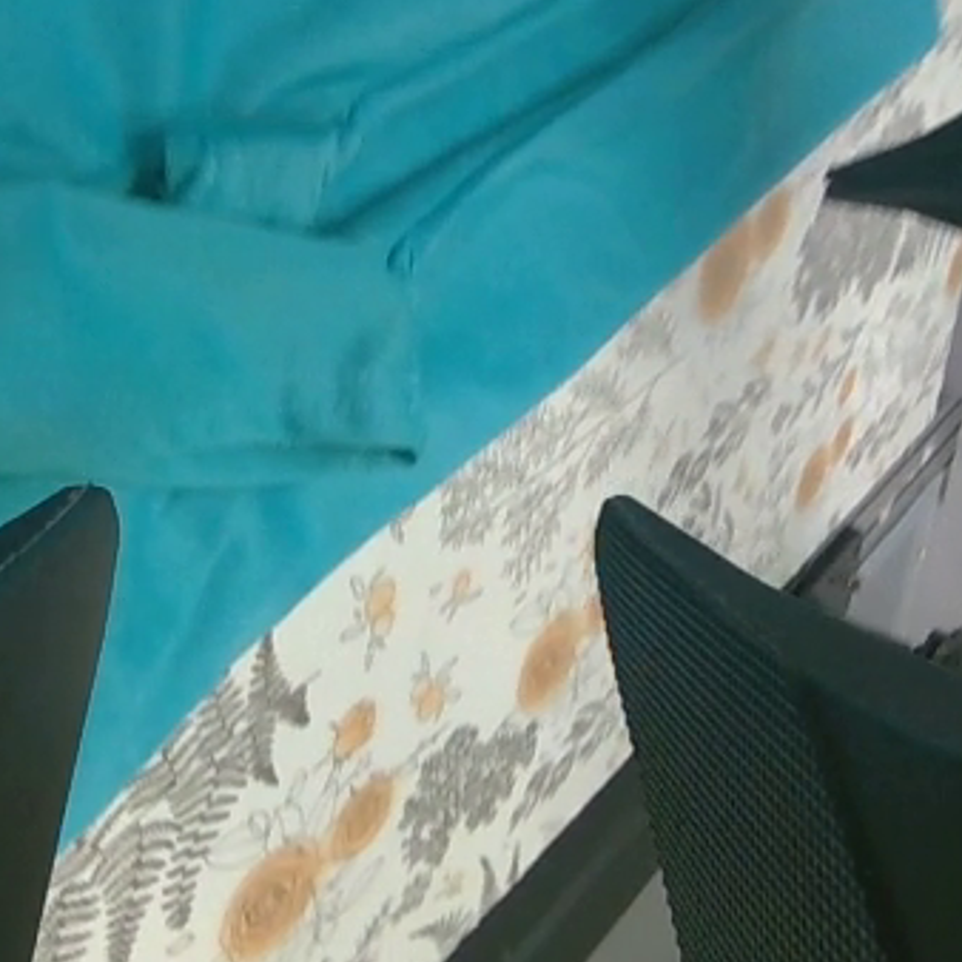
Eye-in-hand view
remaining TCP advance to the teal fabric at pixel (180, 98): 9.9 cm
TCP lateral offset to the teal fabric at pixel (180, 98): Left: 3.3 cm
